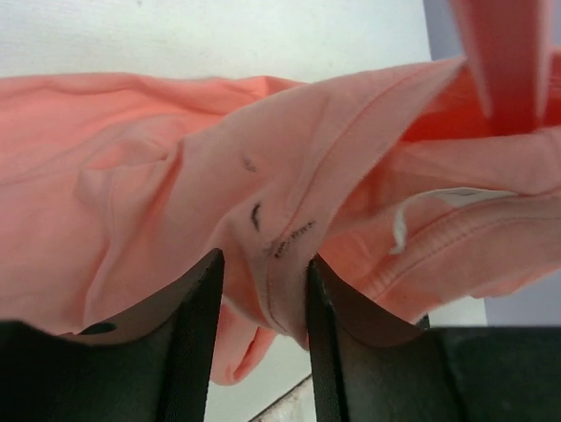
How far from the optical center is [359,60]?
44.5 centimetres

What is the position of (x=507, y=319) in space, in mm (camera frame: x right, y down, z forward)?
(378, 180, 613)

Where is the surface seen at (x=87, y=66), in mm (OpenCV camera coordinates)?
(-124, -93, 239)

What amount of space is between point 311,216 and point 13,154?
175 millimetres

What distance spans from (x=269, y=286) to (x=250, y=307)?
1.9cm

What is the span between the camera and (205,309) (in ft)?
0.388

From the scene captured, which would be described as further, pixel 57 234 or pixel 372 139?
pixel 57 234

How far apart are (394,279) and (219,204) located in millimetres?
87

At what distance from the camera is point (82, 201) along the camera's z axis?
0.223m

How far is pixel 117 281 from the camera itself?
22.7 cm

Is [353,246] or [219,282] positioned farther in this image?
[353,246]

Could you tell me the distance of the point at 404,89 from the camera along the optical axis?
0.122m

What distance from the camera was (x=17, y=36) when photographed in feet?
0.702

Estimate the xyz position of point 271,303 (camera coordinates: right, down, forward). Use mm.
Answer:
(-3, 36, 144)

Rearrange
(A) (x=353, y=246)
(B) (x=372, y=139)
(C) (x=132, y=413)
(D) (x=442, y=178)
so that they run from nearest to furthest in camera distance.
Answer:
(C) (x=132, y=413), (B) (x=372, y=139), (D) (x=442, y=178), (A) (x=353, y=246)

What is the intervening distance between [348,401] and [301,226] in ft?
0.237

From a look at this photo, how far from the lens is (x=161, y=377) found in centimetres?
7.6

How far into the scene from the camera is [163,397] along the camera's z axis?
7.7cm

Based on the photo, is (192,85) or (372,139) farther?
(192,85)

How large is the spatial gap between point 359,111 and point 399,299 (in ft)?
0.287

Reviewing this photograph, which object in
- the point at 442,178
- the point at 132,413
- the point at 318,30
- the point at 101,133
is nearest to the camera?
the point at 132,413

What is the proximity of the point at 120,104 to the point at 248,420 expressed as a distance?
26.5 centimetres

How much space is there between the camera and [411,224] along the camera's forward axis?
6.33 inches
